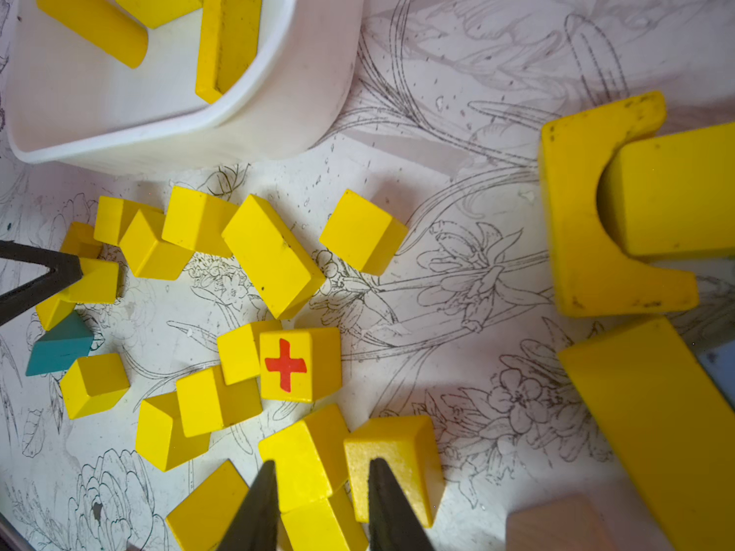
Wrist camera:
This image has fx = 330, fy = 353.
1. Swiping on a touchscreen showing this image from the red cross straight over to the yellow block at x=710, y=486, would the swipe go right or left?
right
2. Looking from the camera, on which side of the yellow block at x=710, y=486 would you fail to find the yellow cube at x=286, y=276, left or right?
right
